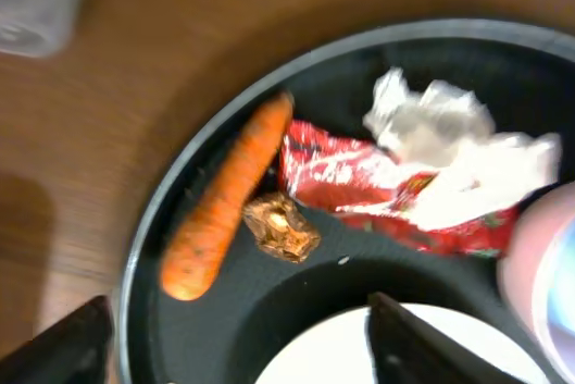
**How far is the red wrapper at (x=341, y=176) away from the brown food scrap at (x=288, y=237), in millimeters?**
45 mm

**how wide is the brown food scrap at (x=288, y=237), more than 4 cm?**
No

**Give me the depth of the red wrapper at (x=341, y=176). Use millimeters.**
197 mm

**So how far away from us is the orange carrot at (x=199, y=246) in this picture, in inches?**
7.3 in

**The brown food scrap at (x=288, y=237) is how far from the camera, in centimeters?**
19.5 cm

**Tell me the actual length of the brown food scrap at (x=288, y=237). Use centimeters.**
4.3 cm

